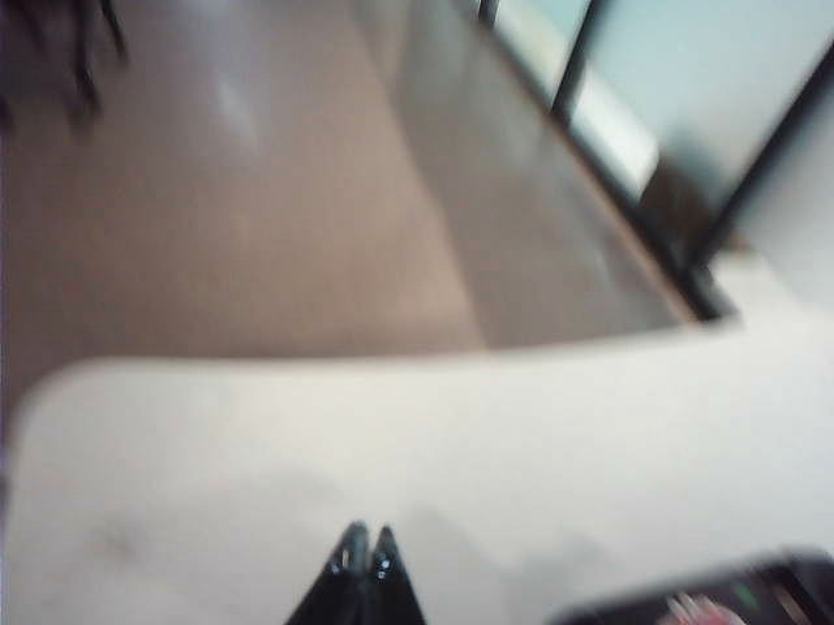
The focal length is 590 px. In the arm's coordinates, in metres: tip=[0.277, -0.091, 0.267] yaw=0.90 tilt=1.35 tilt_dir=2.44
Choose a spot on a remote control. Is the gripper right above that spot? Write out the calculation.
Remote control: pixel (791, 603)
Going straight down, the gripper lands: below the picture
Error right in the picture: about 0.264 m
Error up in the picture: about 0.103 m
Picture right, in the arm's axes = (cos(yaw), sin(yaw)) = (cos(0.90), sin(0.90)) = (0.622, 0.783)
Picture up, in the arm's axes = (-sin(yaw), cos(yaw)) = (-0.783, 0.622)
Move = error right * picture right + error up * picture up = 0.264 * (0.622, 0.783) + 0.103 * (-0.783, 0.622) = (0.084, 0.271) m
Goal = tip + move = (0.277, -0.091) + (0.084, 0.271) = (0.361, 0.180) m
Length of the move = sqrt(0.084^2 + 0.271^2) = 0.284 m
Lined up (within 0.02 m)? 0.284 >= 0.02, so no
